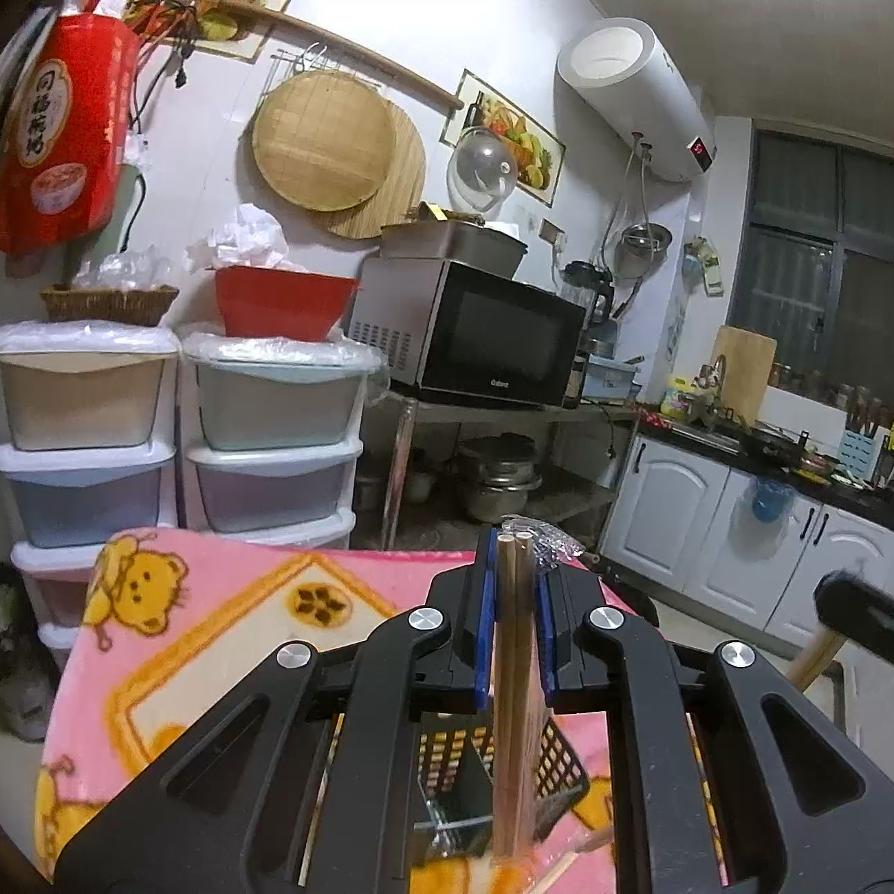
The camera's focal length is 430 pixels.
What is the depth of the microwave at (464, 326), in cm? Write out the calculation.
Actual span ~ 27.2 cm
Edge pixels: (445, 399), (480, 270)
Span in pixels = sqrt((480 - 445)**2 + (399 - 270)**2) = 134 px
Distance from the camera = focal length * actual span / span in pixels = 430 * 27.2 / 134 = 87.3 cm
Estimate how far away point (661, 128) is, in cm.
130.2
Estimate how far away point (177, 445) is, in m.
0.550
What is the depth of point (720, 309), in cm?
196.3
